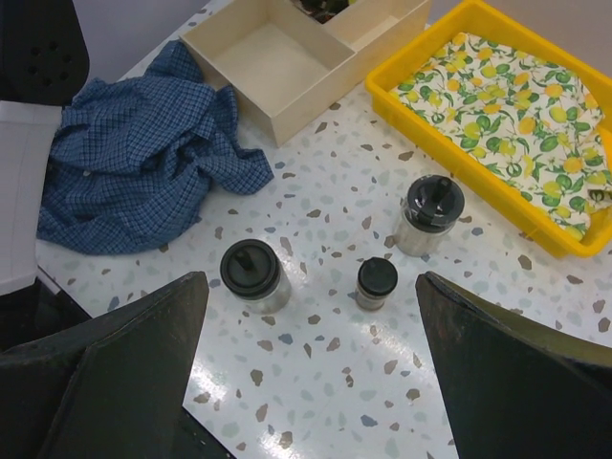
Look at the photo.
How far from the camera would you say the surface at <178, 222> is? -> 48.7 cm from the camera.
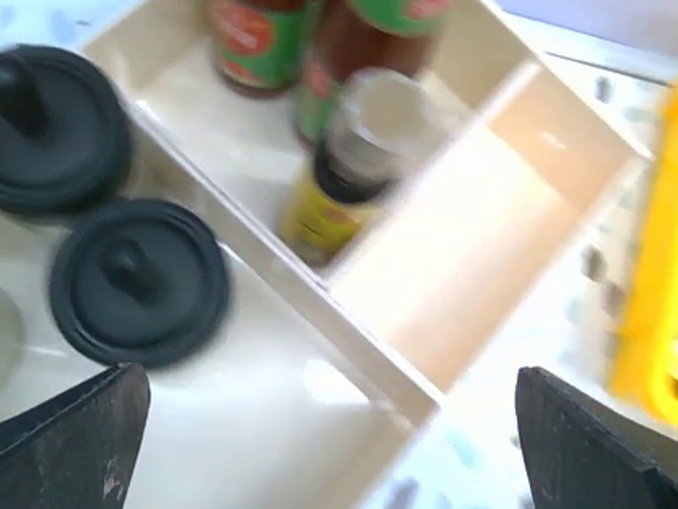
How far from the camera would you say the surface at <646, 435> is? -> 9.7 cm from the camera.
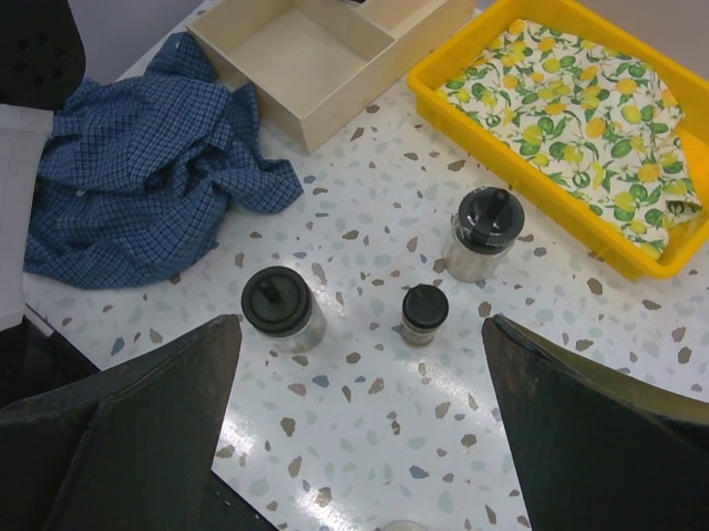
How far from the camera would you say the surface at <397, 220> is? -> 53.0 cm from the camera.
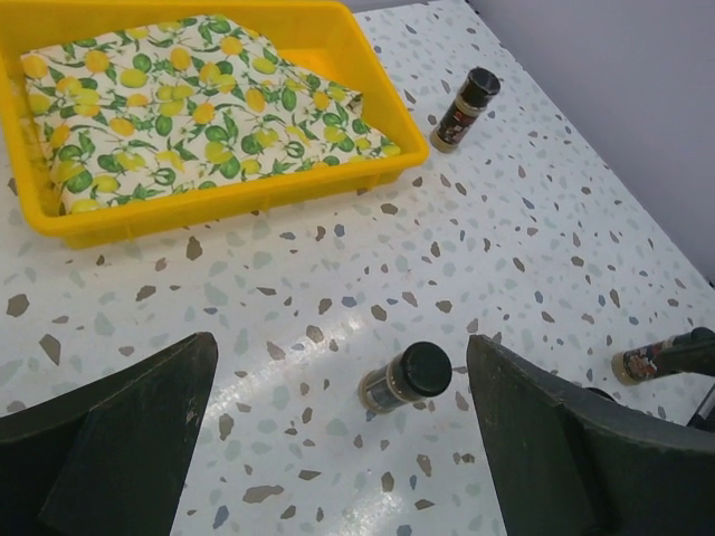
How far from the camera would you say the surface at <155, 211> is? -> 35.0 cm from the camera.
